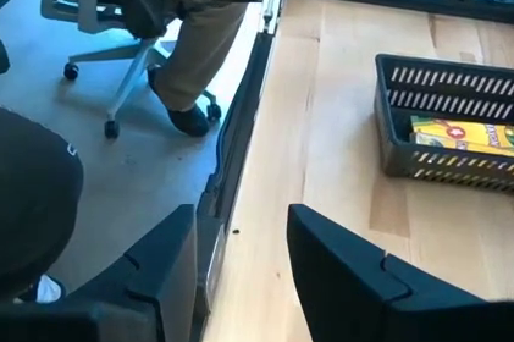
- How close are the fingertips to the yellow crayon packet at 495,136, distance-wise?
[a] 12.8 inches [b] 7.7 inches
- [a] 12.8 inches
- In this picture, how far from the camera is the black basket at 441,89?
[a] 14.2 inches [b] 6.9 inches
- [a] 14.2 inches
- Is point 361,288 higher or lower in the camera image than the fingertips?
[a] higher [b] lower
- [b] lower
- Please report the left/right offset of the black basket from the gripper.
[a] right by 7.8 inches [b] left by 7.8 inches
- [a] right by 7.8 inches
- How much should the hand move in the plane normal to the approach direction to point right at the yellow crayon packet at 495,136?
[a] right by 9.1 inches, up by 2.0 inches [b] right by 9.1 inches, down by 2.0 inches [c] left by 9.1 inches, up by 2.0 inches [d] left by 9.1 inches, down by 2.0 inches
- [b] right by 9.1 inches, down by 2.0 inches
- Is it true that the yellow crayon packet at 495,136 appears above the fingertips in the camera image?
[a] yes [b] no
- [a] yes
